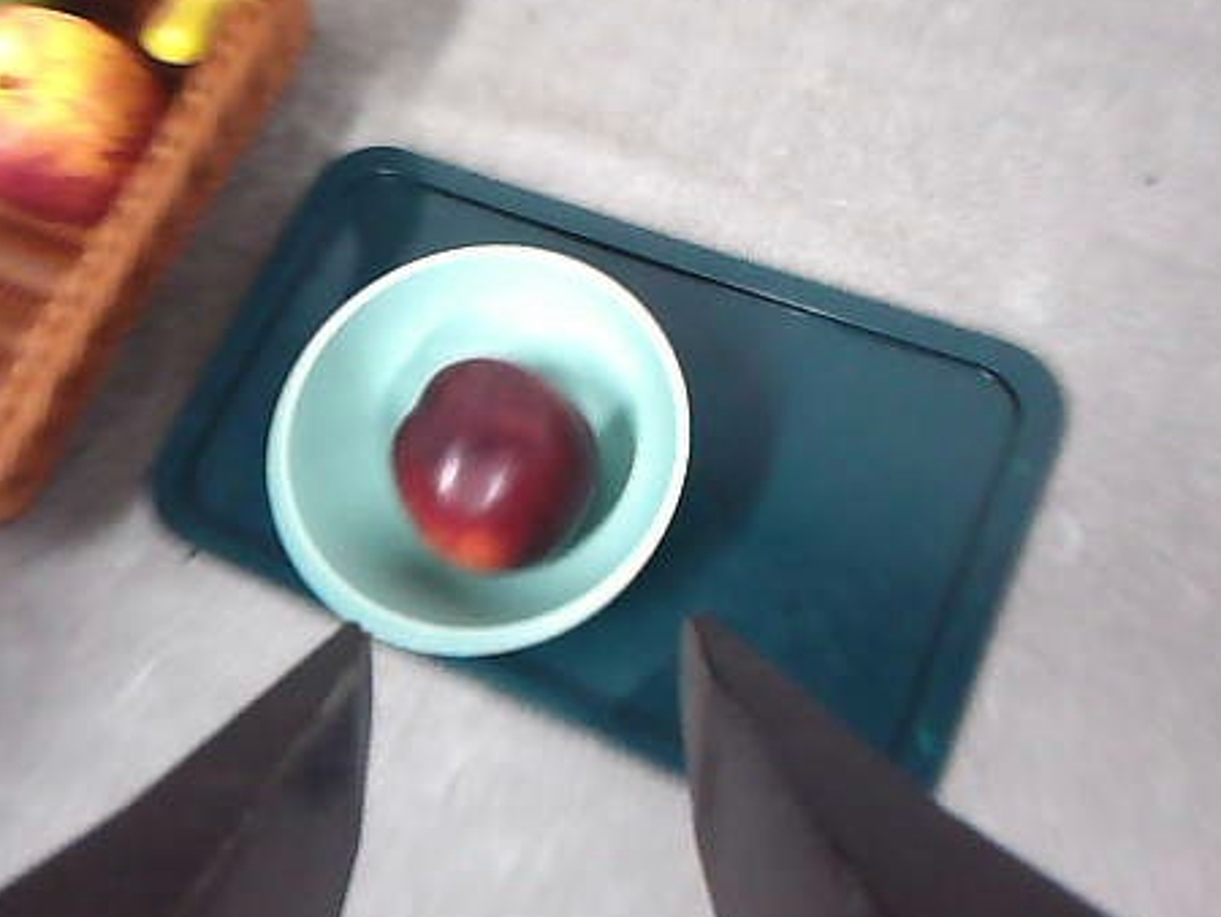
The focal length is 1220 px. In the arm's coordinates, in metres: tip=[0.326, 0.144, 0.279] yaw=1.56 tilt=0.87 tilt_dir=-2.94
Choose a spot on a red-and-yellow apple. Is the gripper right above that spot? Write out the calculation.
Red-and-yellow apple: at (42, 109)
Spot straight below the gripper: (733, 883)
Offset right in the picture ≈ -0.200 m
Offset up in the picture ≈ 0.228 m
Picture right, in the arm's axes = (cos(yaw), sin(yaw)) = (cos(1.56), sin(1.56)) = (0.011, 1.000)
Picture up, in the arm's axes = (-sin(yaw), cos(yaw)) = (-1.000, 0.011)
Move = offset right × picture right + offset up × picture up = -0.200 × (0.011, 1.000) + 0.228 × (-1.000, 0.011) = (-0.230, -0.197) m
New position = tip + move = (0.326, 0.144) + (-0.230, -0.197) = (0.096, -0.053) m
Length of the move = √((-0.230)² + (-0.197)²) = 0.303 m
Lined up (within 0.02 m)? 0.303 ≥ 0.02, so no
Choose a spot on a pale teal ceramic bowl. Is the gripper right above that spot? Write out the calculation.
Pale teal ceramic bowl: at (343, 508)
Spot straight below the gripper: (733, 883)
Offset right in the picture ≈ -0.105 m
Offset up in the picture ≈ 0.100 m
Picture right, in the arm's axes = (cos(yaw), sin(yaw)) = (cos(1.56), sin(1.56)) = (0.011, 1.000)
Picture up, in the arm's axes = (-sin(yaw), cos(yaw)) = (-1.000, 0.011)
Move = offset right × picture right + offset up × picture up = -0.105 × (0.011, 1.000) + 0.100 × (-1.000, 0.011) = (-0.101, -0.104) m
New position = tip + move = (0.326, 0.144) + (-0.101, -0.104) = (0.225, 0.040) m
Length of the move = √((-0.101)² + (-0.104)²) = 0.145 m
Lined up (within 0.02 m)? 0.145 ≥ 0.02, so no
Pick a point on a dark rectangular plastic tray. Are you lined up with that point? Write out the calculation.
Dark rectangular plastic tray: at (894, 508)
Spot straight below the gripper: (733, 883)
Offset right in the picture ≈ 0.056 m
Offset up in the picture ≈ 0.104 m
Picture right, in the arm's axes = (cos(yaw), sin(yaw)) = (cos(1.56), sin(1.56)) = (0.011, 1.000)
Picture up, in the arm's axes = (-sin(yaw), cos(yaw)) = (-1.000, 0.011)
Move = offset right × picture right + offset up × picture up = 0.056 × (0.011, 1.000) + 0.104 × (-1.000, 0.011) = (-0.103, 0.057) m
New position = tip + move = (0.326, 0.144) + (-0.103, 0.057) = (0.223, 0.201) m
Length of the move = √((-0.103)² + 0.057²) = 0.118 m
Lined up (within 0.02 m)? 0.118 ≥ 0.02, so no
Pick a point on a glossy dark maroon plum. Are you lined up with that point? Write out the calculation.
Glossy dark maroon plum: at (495, 462)
Spot straight below the gripper: (733, 883)
Offset right in the picture ≈ -0.053 m
Offset up in the picture ≈ 0.102 m
Picture right, in the arm's axes = (cos(yaw), sin(yaw)) = (cos(1.56), sin(1.56)) = (0.011, 1.000)
Picture up, in the arm's axes = (-sin(yaw), cos(yaw)) = (-1.000, 0.011)
Move = offset right × picture right + offset up × picture up = -0.053 × (0.011, 1.000) + 0.102 × (-1.000, 0.011) = (-0.103, -0.052) m
New position = tip + move = (0.326, 0.144) + (-0.103, -0.052) = (0.223, 0.092) m
Length of the move = √((-0.103)² + (-0.052)²) = 0.115 m
Lined up (within 0.02 m)? 0.115 ≥ 0.02, so no
